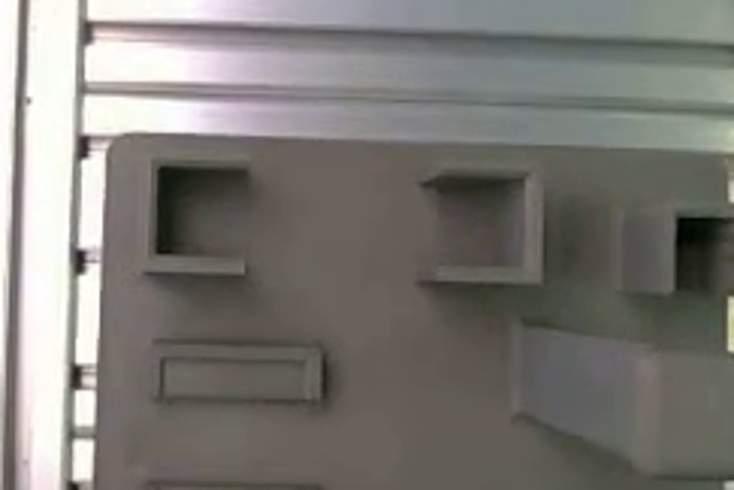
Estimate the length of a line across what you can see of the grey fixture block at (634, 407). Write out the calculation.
True size ≈ 2.8 cm
Endpoints: (627, 460), (644, 346)
Apparent size = √((644 - 627)² + (460 - 346)²) = 115 px
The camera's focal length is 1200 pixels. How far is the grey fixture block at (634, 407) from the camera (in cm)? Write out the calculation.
Distance from the camera = focal length · true size / apparent size = 1200 · 2.8 / 115 = 29.2 cm
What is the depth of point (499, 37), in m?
0.43
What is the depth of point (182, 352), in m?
0.40
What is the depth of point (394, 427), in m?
0.41
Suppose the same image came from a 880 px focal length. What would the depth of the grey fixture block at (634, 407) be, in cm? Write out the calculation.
Distance from the camera = focal length · true size / apparent size = 880 · 2.8 / 115 = 21.4 cm
